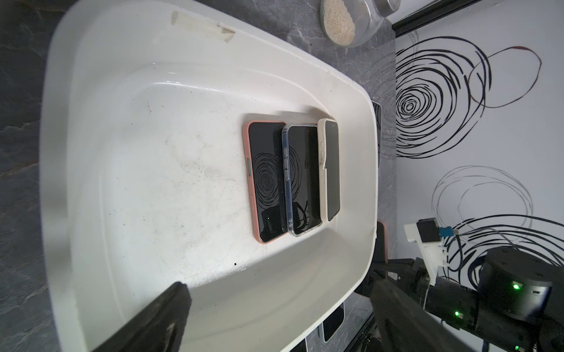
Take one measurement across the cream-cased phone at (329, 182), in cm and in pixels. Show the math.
Real span ≈ 14.8 cm
Opposite edges: (327, 118), (331, 219)
Span in the image = √((331 − 327)² + (219 − 118)²) = 101 px
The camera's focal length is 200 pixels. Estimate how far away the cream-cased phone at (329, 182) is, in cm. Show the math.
Distance = focal length × real span ÷ span in the image = 200 × 14.8 ÷ 101 = 29.3 cm
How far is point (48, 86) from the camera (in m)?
0.089
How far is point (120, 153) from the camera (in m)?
0.165
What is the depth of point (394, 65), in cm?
56.3
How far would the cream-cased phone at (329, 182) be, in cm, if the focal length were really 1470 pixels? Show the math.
Distance = focal length × real span ÷ span in the image = 1470 × 14.8 ÷ 101 = 215.4 cm
